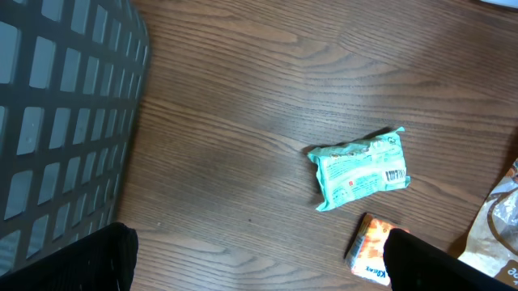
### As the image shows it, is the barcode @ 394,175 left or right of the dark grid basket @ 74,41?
Right

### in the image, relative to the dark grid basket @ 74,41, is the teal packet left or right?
Right

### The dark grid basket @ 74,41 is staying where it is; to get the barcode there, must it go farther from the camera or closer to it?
Closer

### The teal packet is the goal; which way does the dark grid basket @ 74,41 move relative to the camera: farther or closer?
Farther

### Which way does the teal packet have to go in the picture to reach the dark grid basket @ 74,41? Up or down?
Up

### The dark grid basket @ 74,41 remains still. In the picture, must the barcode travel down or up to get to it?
Up

